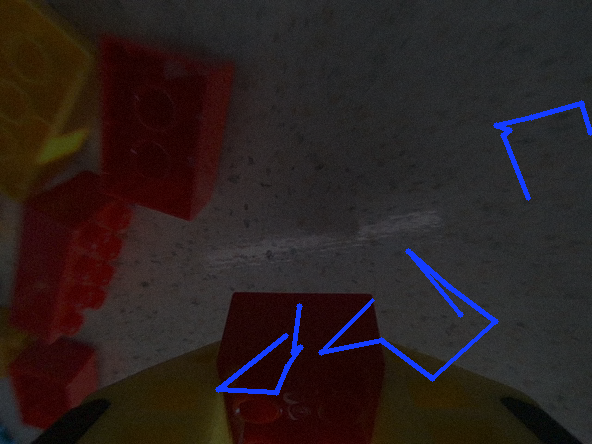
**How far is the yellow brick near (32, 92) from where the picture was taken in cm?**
10.6 centimeters

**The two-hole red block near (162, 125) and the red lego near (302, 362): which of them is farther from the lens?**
The two-hole red block

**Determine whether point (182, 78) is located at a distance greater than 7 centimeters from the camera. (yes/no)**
Yes

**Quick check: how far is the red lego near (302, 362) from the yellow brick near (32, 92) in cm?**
10.9 centimeters

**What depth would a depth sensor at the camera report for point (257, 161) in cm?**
12.9 centimeters

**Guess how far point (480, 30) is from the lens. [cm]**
10.1 centimeters

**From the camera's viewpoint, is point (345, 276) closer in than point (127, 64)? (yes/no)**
No

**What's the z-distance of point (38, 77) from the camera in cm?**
10.3 centimeters

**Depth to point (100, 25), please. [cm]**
11.5 centimeters

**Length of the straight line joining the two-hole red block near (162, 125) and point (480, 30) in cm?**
9.4 centimeters

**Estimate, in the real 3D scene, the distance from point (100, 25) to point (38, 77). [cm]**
2.7 centimeters

